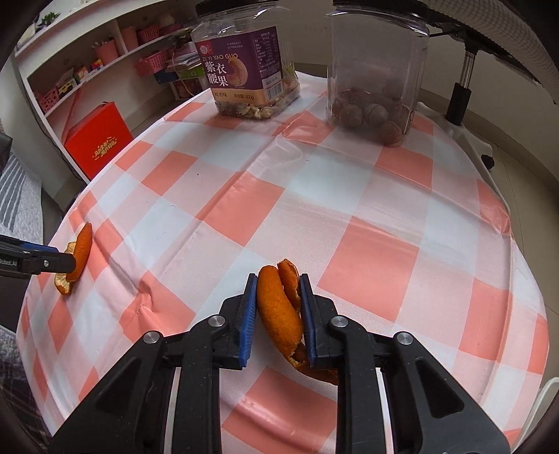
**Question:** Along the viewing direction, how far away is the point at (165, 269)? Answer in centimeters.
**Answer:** Maybe 14.3 centimeters.

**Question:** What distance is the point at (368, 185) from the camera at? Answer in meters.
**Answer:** The camera is 0.161 meters from the point at (368, 185).

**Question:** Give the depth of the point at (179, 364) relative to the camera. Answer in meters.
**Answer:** Depth: 0.062 meters.

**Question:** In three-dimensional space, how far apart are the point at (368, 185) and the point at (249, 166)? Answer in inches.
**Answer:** My estimate is 4.0 inches.

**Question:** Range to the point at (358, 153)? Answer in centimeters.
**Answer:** Depth: 18.2 centimeters.

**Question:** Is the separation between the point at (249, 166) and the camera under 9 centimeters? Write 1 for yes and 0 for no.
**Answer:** 0

